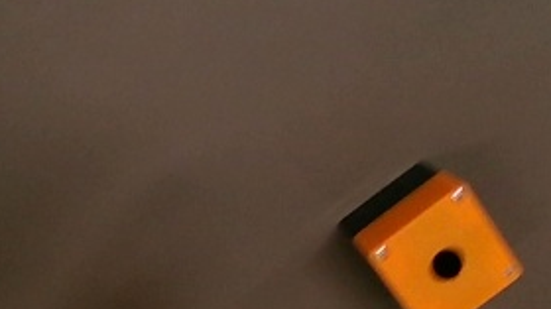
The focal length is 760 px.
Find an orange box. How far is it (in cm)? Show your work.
Position in the image: (428, 237)
Edges: (388, 185), (479, 306)
Size in the image = sqrt((479 - 388)^2 + (306 - 185)^2) = 151 px
True size ≈ 9.8 cm
Depth = focal length * true size / size in the image = 760 * 9.8 / 151 = 49.3 cm
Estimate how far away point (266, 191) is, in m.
0.509
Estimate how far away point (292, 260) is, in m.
0.525
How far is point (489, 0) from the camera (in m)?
0.492
